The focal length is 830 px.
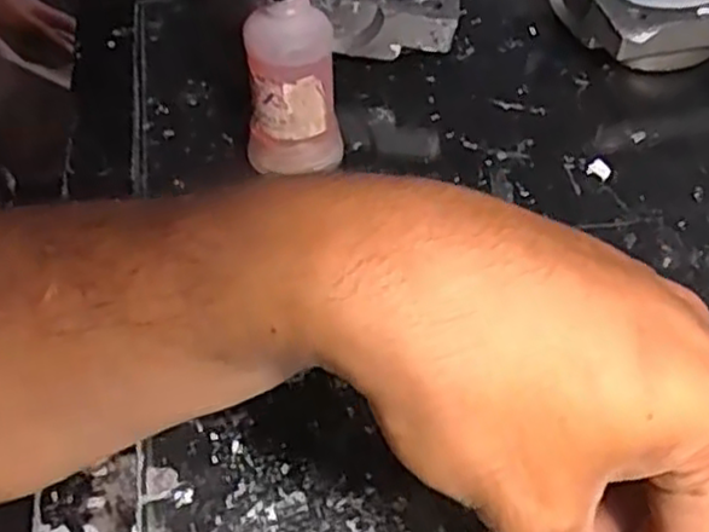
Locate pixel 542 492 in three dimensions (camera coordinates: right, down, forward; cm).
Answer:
(4.2, 5.0, 18.4)

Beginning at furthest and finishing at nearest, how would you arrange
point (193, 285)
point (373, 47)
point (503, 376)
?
point (373, 47)
point (193, 285)
point (503, 376)

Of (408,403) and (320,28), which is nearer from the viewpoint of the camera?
(408,403)

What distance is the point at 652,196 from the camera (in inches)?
14.89

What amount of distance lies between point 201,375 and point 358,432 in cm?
8.7

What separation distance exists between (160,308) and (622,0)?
12.98 inches

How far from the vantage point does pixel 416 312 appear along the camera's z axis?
17.3 centimetres

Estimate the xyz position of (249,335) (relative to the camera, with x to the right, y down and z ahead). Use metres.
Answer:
(-0.024, 0.016, 0.193)

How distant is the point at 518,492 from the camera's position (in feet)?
0.60

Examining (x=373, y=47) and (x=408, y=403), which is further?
(x=373, y=47)

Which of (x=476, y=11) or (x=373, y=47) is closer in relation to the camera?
(x=373, y=47)

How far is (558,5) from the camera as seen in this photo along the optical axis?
467 millimetres

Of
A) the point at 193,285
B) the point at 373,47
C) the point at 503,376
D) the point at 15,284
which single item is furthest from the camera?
the point at 373,47

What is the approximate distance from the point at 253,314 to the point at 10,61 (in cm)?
77.3

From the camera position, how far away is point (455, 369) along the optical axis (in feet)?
0.57

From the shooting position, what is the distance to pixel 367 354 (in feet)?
0.59

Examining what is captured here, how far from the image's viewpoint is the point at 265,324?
18.8 centimetres

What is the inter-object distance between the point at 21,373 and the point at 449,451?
0.394 ft

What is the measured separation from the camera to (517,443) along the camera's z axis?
17.9 centimetres

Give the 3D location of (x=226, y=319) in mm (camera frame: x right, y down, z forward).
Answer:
(-29, 12, 195)

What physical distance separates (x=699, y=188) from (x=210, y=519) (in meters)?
0.27

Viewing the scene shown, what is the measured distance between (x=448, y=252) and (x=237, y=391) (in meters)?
0.09

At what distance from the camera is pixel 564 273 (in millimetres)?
180
